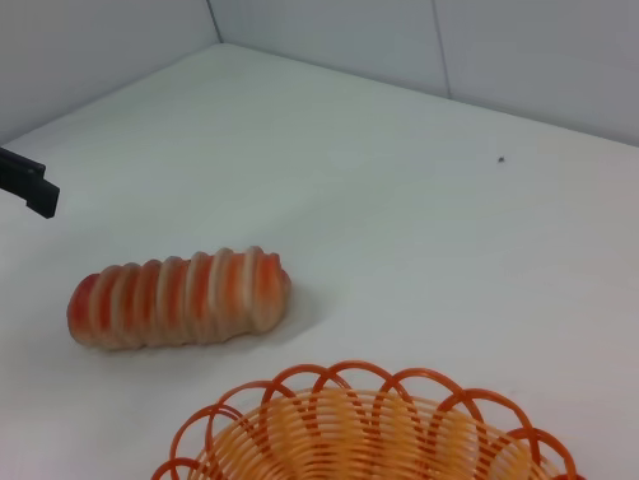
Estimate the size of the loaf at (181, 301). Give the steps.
Physical size ~ 14.3 cm
Edges: (68, 319), (291, 285)
Size in pixels = sqrt((291 - 68)**2 + (319 - 285)**2) = 226 px
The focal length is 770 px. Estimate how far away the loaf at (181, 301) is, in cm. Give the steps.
Depth = focal length * physical size / size in pixels = 770 * 14.3 / 226 = 48.7 cm
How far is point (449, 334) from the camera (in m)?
0.417
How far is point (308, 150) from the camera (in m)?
0.657
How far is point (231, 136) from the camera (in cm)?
73.0
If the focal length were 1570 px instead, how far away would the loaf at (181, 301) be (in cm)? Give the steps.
Depth = focal length * physical size / size in pixels = 1570 * 14.3 / 226 = 99.3 cm
